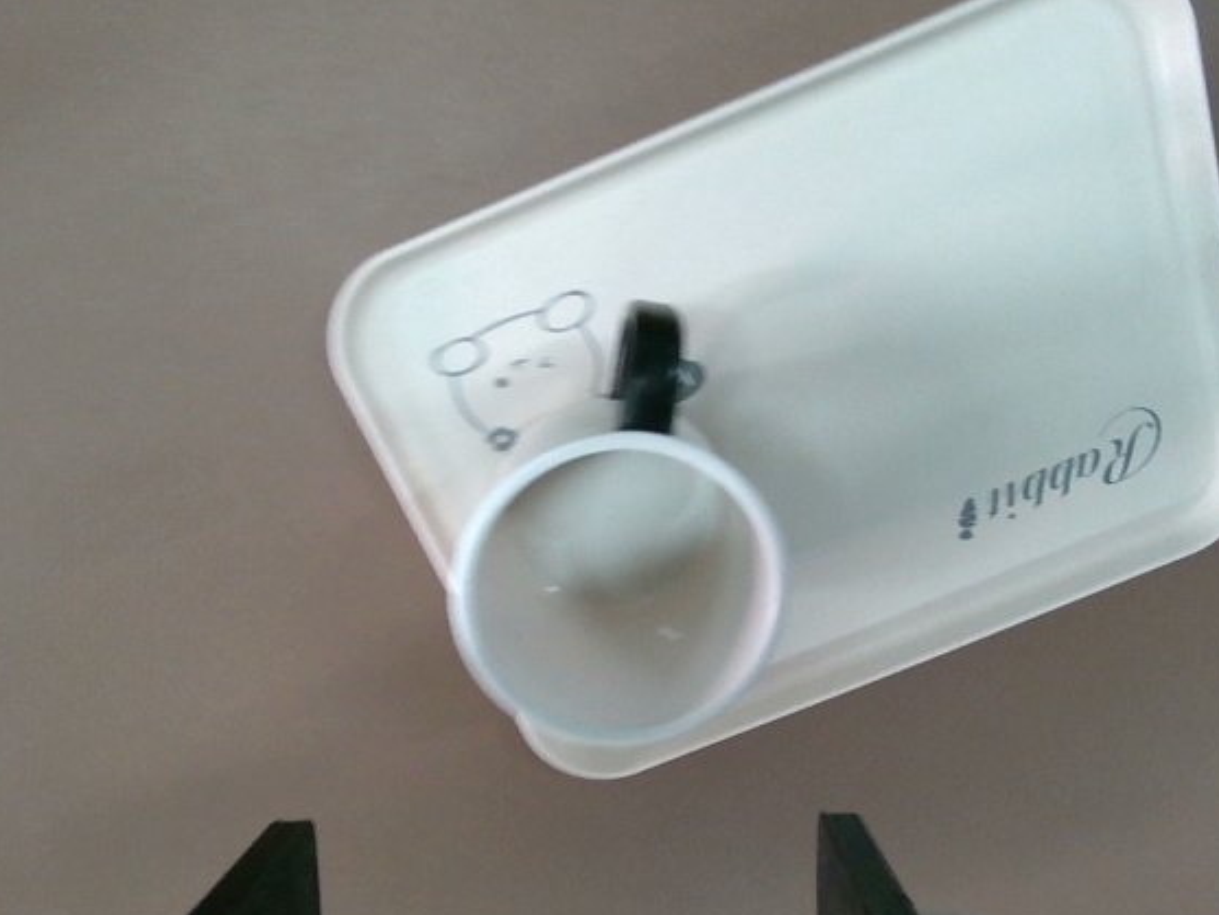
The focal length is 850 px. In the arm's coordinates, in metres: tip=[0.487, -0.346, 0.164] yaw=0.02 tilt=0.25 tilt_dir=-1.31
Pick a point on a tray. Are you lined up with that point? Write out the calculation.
Tray: at (942, 259)
Where the gripper would land: (570, 540)
Offset right in the picture ~ 0.137 m
Offset up in the picture ~ 0.098 m
Picture right, in the arm's axes = (cos(yaw), sin(yaw)) = (cos(0.02), sin(0.02)) = (1.000, 0.020)
Picture up, in the arm's axes = (-sin(yaw), cos(yaw)) = (-0.020, 1.000)
Move = offset right * picture right + offset up * picture up = 0.137 * (1.000, 0.020) + 0.098 * (-0.020, 1.000) = (0.135, 0.101) m
New position = tip + move = (0.487, -0.346) + (0.135, 0.101) = (0.622, -0.245) m
Length of the move = sqrt(0.135**2 + 0.101**2) = 0.169 m
Lined up (within 0.02 m)? 0.169 >= 0.02, so no
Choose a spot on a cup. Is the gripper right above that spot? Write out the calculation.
Cup: at (616, 572)
Where the gripper would land: (570, 540)
Offset right in the picture ~ 0.017 m
Offset up in the picture ~ -0.013 m
Picture right, in the arm's axes = (cos(yaw), sin(yaw)) = (cos(0.02), sin(0.02)) = (1.000, 0.020)
Picture up, in the arm's axes = (-sin(yaw), cos(yaw)) = (-0.020, 1.000)
Move = offset right * picture right + offset up * picture up = 0.017 * (1.000, 0.020) + (-0.013) * (-0.020, 1.000) = (0.017, -0.013) m
New position = tip + move = (0.487, -0.346) + (0.017, -0.013) = (0.504, -0.359) m
Length of the move = sqrt(0.017**2 + (-0.013)**2) = 0.021 m
Lined up (within 0.02 m)? 0.021 >= 0.02, so no
